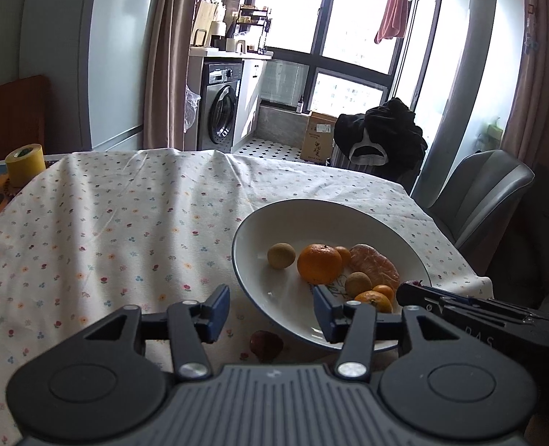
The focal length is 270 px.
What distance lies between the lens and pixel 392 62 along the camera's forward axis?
2.151 m

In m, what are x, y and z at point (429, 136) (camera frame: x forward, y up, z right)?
(1.419, 0.540, 0.959)

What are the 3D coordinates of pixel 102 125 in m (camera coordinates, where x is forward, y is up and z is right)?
(0.805, 0.363, -0.631)

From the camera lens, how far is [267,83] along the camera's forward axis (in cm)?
266.9

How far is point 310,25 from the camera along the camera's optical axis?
220.2 cm

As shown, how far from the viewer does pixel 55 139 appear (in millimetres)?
754

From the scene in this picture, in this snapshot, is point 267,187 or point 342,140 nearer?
point 267,187

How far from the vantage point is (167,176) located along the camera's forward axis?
389 mm

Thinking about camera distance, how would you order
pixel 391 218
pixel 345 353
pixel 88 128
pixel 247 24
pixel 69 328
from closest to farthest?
pixel 345 353 → pixel 69 328 → pixel 391 218 → pixel 88 128 → pixel 247 24

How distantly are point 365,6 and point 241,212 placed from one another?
2770 millimetres

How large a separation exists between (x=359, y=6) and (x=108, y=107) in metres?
2.481

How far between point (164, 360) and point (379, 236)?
0.269 m

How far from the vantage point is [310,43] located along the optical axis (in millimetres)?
2310

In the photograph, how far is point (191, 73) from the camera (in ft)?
4.417

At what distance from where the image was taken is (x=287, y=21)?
223.4 centimetres

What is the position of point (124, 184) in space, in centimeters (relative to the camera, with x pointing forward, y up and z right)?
(35.9, 5.8, -22.4)

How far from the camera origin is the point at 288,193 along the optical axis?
0.419 meters

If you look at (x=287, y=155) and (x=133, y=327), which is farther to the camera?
(x=287, y=155)

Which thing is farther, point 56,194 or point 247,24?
point 247,24

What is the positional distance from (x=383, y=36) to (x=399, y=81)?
604 millimetres

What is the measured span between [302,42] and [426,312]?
9.665 feet

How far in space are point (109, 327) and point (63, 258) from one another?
221 mm

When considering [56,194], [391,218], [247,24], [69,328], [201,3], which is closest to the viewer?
[69,328]
